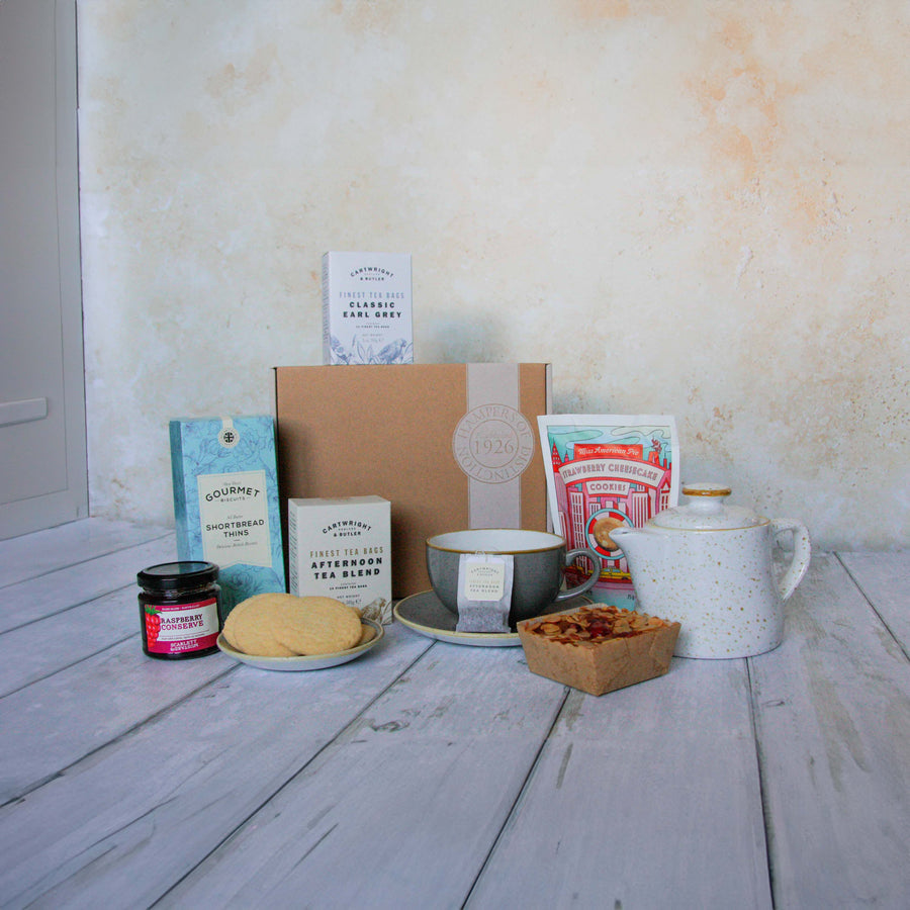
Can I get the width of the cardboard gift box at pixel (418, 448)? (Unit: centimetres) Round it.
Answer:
I'd say 24 centimetres.
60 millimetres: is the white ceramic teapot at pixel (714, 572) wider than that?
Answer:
Yes
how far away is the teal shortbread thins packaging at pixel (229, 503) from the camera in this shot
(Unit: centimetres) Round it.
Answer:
Depth: 117 centimetres.
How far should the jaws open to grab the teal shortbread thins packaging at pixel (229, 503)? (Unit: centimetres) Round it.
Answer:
That'd be about 9 centimetres.
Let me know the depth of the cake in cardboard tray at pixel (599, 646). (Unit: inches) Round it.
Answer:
39 inches or so.
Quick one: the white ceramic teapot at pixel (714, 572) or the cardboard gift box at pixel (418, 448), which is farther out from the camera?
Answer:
That would be the cardboard gift box.
